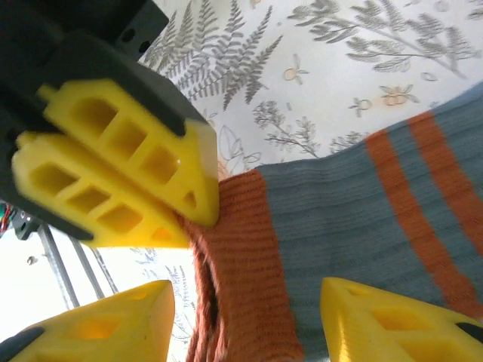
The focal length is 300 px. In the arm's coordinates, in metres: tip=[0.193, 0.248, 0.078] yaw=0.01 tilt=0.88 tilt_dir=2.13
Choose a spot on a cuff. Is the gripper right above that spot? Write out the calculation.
Cuff: at (241, 241)
Where the gripper would land: (266, 289)
Error right in the image: about -0.007 m
Error up in the image: about 0.016 m
Image right, in the arm's axes = (cos(yaw), sin(yaw)) = (cos(0.01), sin(0.01)) = (1.000, 0.010)
Image up, in the arm's axes = (-sin(yaw), cos(yaw)) = (-0.010, 1.000)
Move = error right * image right + error up * image up = -0.007 * (1.000, 0.010) + 0.016 * (-0.010, 1.000) = (-0.007, 0.016) m
Goal = tip + move = (0.193, 0.248) + (-0.007, 0.016) = (0.186, 0.264) m
Distance to move = sqrt((-0.007)^2 + 0.016^2) = 0.017 m
Lined up (within 0.02 m)? 0.017 < 0.02, so yes
